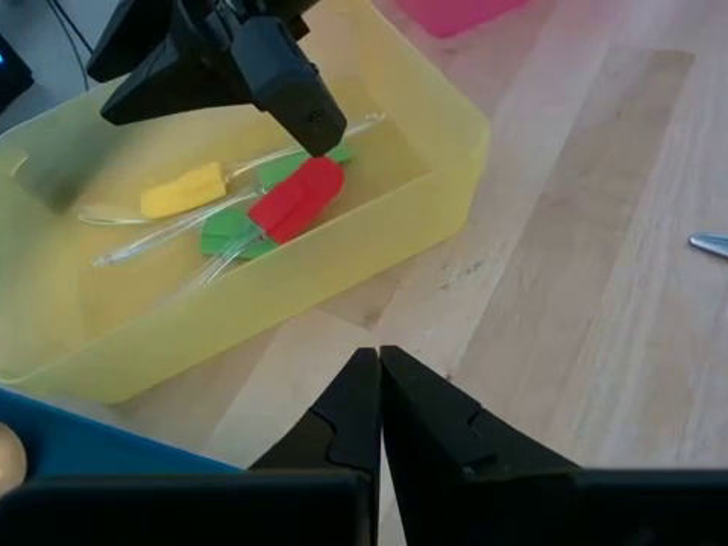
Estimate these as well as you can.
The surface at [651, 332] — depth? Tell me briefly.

The surface at [651, 332] has a depth from the camera of 23.7 centimetres.

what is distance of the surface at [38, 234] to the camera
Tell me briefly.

Looking through the camera, the surface at [38, 234] is about 30.1 centimetres away.

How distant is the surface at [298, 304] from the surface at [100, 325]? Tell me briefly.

The surface at [100, 325] and the surface at [298, 304] sit about 12.5 centimetres from each other.

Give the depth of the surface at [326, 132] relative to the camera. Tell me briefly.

In this image, the depth of the surface at [326, 132] is roughly 20.3 centimetres.

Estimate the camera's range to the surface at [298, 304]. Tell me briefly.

From where the picture was taken, the surface at [298, 304] is about 26.2 centimetres away.

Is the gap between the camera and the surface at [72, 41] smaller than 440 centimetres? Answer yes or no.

Yes

